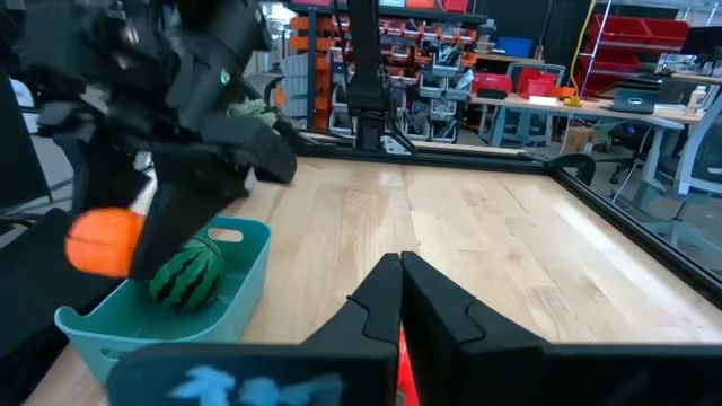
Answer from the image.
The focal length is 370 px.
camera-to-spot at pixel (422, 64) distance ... 199.8cm
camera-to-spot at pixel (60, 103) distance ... 23.9cm
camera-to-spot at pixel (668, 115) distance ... 199.5cm
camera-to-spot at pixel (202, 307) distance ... 30.1cm
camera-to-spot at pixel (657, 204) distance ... 234.0cm
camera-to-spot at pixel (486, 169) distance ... 69.9cm
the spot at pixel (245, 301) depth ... 27.1cm
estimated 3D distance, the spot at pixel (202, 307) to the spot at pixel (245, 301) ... 5.6cm
